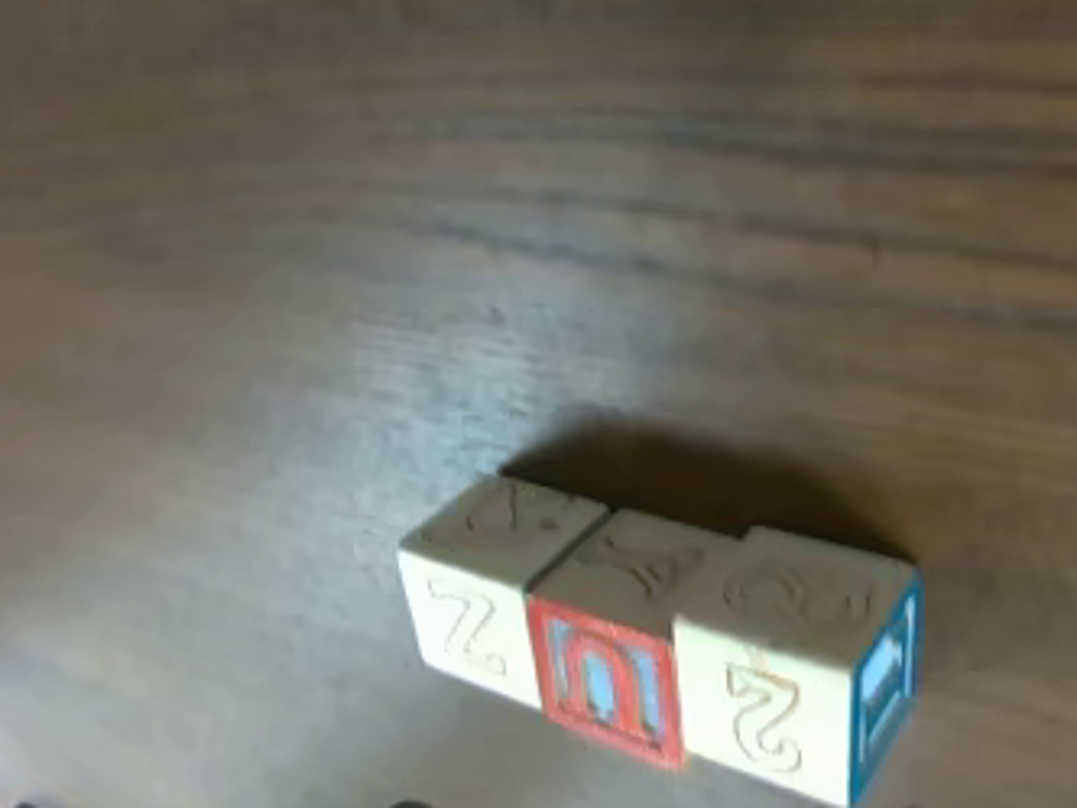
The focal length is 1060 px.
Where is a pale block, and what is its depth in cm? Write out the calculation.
Position in the image: (504, 530)
Opposite edges: (454, 673), (519, 482)
Size in the image = sqrt((519 - 454)**2 + (673 - 482)**2) = 202 px
Physical size ~ 3.9 cm
Distance = focal length * physical size / size in the image = 1060 * 3.9 / 202 = 20.5 cm
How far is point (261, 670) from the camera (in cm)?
32.0
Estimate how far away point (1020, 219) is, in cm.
13.9
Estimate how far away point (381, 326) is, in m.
0.216
